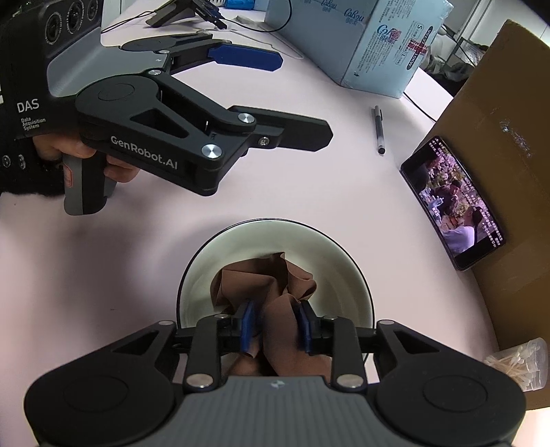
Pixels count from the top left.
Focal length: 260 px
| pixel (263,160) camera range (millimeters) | 260 |
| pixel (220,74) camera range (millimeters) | 339 |
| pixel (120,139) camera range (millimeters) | 82 |
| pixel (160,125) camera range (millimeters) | 90 |
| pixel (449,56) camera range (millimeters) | 1662 |
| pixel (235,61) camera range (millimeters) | 165 |
